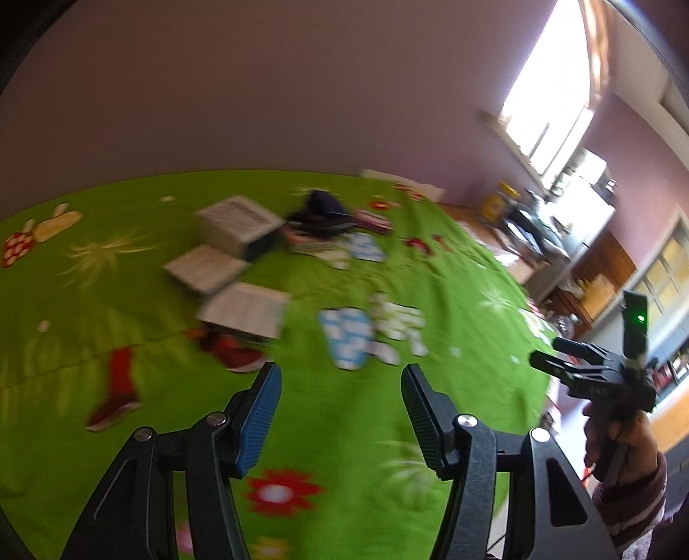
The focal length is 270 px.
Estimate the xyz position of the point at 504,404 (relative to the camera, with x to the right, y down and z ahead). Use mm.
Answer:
(153, 100, 201)

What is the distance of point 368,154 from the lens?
0.41m

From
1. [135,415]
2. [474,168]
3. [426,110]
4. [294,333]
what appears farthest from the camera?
[474,168]

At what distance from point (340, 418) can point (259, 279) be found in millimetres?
115

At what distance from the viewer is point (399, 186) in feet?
1.55

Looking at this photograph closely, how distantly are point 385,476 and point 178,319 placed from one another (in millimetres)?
158

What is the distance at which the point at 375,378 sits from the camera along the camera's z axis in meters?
0.17

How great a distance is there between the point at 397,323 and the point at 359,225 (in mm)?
138

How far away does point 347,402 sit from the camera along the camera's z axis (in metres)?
0.15

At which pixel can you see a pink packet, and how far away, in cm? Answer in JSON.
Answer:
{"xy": [372, 219], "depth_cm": 30.6}

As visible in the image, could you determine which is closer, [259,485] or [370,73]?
[259,485]

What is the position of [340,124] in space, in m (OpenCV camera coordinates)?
(0.001, -0.251, 0.329)

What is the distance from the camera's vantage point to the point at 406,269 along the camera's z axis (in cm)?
27.9

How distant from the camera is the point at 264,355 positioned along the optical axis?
0.15 metres

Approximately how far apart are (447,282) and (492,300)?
8.9 cm

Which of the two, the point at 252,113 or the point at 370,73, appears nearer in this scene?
the point at 252,113

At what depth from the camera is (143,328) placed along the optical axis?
13.1 centimetres

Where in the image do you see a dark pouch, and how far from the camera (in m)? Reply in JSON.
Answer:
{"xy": [321, 211], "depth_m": 0.262}

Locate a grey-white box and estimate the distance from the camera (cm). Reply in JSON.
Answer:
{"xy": [237, 224], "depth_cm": 18.2}

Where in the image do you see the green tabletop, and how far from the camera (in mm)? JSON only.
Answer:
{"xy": [452, 275], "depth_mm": 314}

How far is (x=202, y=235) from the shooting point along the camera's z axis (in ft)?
0.60
